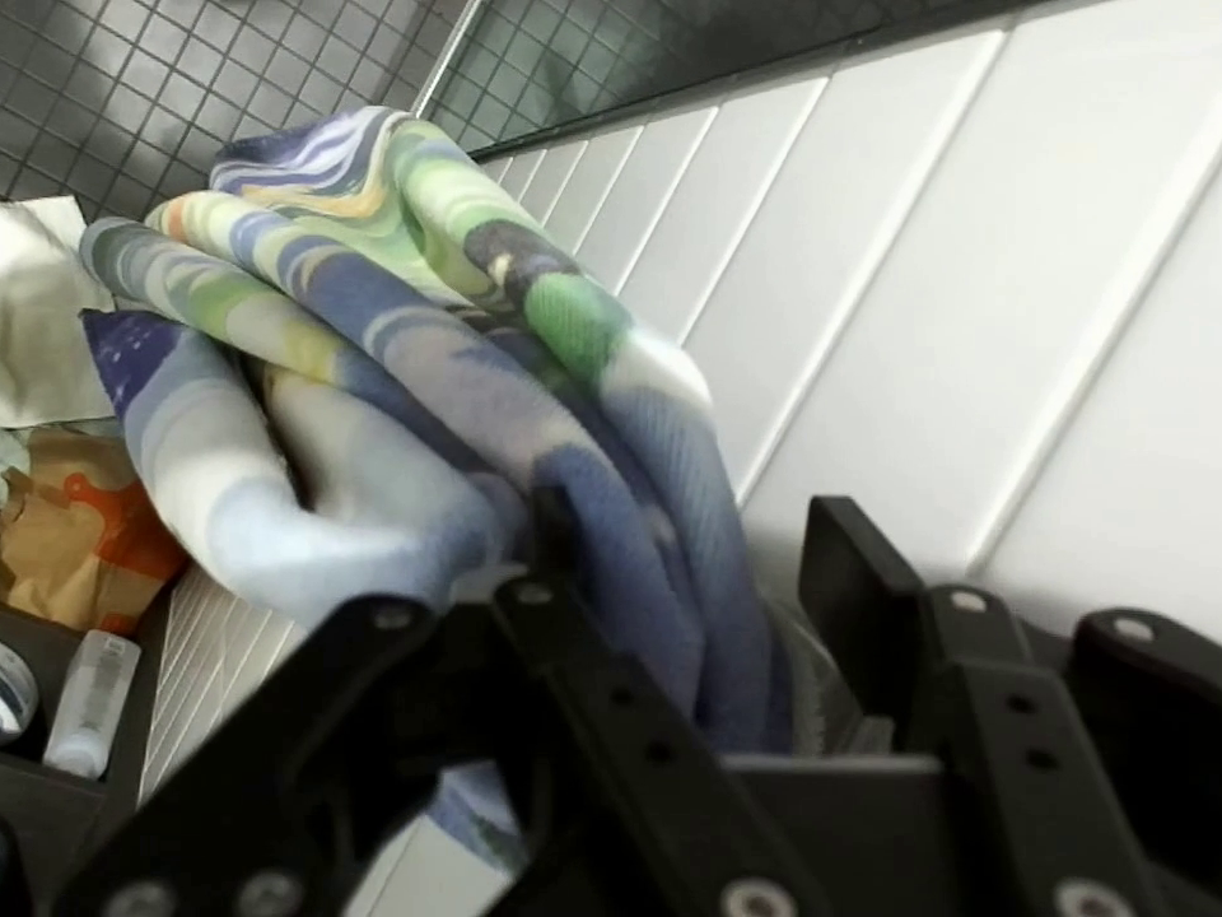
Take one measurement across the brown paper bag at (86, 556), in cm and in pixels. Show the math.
Real size ~ 22.2 cm
Edges: (70, 627), (114, 438)
Size in the image = sqrt((114 - 70)**2 + (627 - 438)**2) = 194 px
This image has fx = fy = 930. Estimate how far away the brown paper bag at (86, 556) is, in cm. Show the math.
Distance = focal length * real size / size in the image = 930 * 22.2 / 194 = 106.4 cm
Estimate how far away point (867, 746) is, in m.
0.177
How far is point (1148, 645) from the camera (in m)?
0.114
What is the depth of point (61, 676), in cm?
97.3
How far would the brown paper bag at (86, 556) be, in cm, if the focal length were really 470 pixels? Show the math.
Distance = focal length * real size / size in the image = 470 * 22.2 / 194 = 53.8 cm
